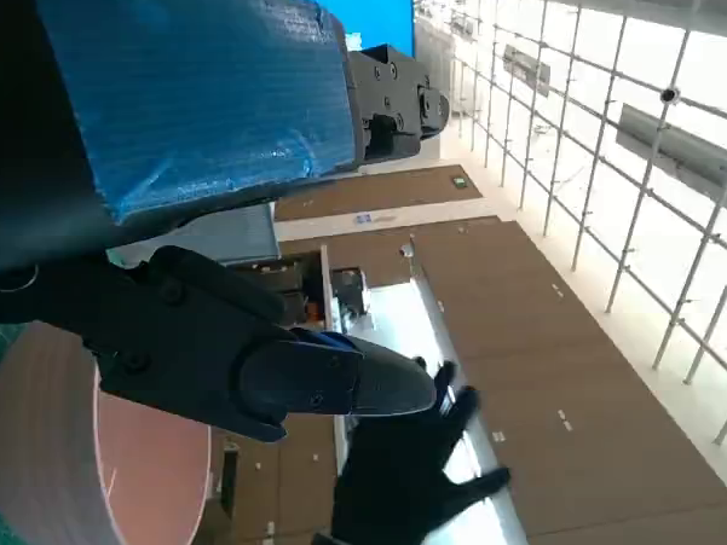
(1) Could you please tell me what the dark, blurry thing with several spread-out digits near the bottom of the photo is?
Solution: It is a hand that looks black, possibly gloved.
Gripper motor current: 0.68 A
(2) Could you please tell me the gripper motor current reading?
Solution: 0.68 A
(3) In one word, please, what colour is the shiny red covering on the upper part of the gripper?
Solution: Blue
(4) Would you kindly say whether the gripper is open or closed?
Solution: It is open.
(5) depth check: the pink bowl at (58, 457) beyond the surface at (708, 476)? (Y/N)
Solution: N.
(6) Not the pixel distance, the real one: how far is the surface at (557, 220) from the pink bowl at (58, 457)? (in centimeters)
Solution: Estimated: 419 cm.
